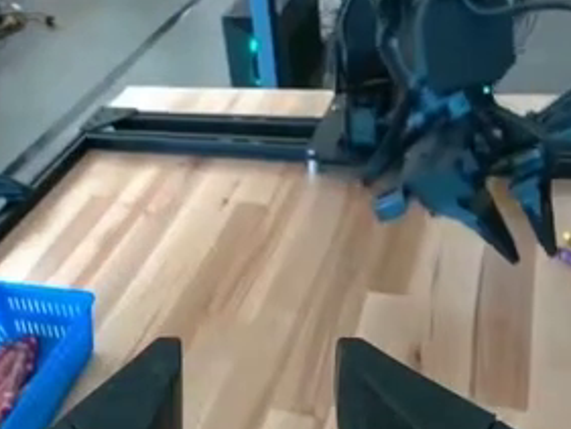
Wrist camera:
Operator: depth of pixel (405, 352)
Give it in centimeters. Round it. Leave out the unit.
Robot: 53
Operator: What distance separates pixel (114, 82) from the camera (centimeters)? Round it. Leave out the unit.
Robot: 331
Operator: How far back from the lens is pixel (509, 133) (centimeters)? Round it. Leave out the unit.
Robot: 50
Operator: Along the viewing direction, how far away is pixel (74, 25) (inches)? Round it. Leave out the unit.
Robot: 162
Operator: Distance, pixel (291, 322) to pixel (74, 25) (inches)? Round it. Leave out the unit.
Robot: 158
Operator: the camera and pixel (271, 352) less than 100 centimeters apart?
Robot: Yes
